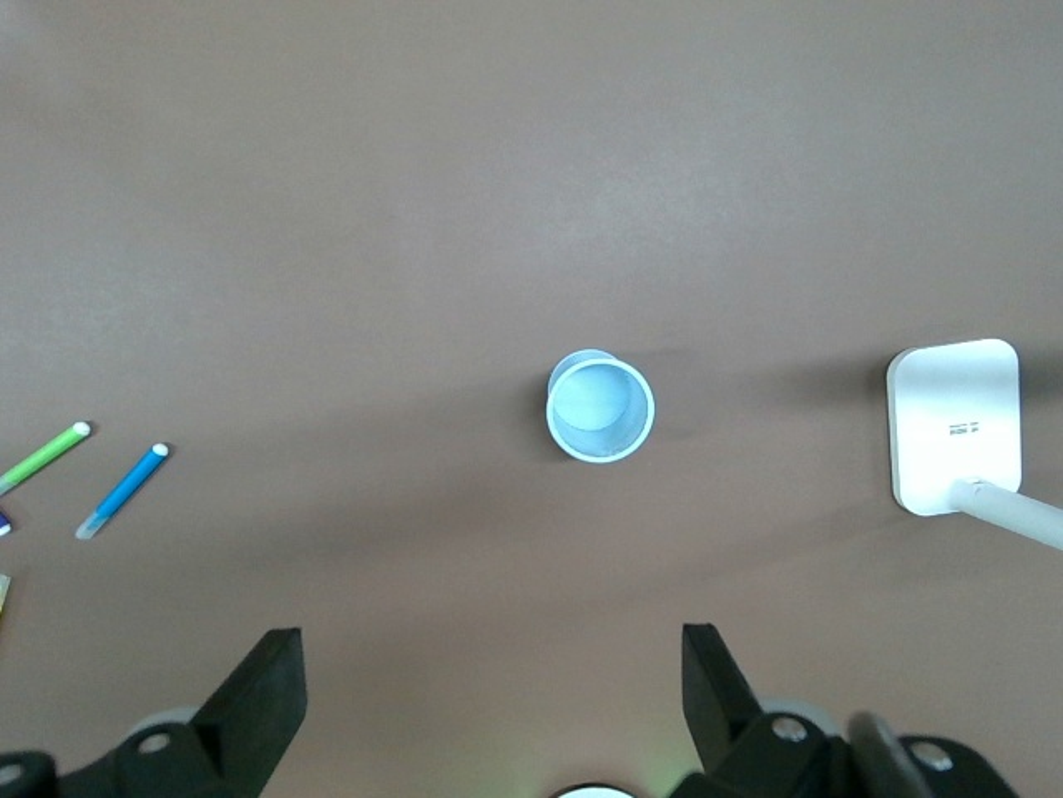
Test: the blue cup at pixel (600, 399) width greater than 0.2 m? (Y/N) N
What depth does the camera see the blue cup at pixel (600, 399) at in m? 0.624 m
